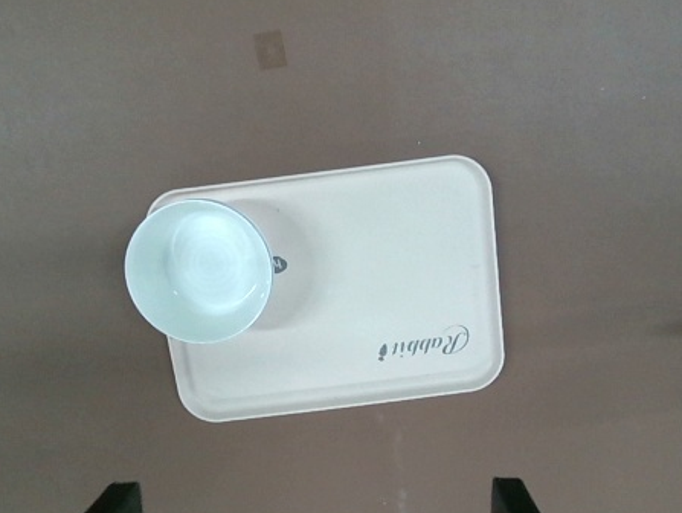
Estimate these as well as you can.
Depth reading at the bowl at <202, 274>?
roughly 52.3 centimetres

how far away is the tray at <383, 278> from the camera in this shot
roughly 54.0 centimetres

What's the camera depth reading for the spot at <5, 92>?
roughly 51.3 centimetres

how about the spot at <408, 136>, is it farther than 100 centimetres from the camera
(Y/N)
N

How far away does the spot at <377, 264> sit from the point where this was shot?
roughly 53.7 centimetres

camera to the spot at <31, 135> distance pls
roughly 52.0 centimetres

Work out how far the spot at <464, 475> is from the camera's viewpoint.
roughly 57.7 centimetres

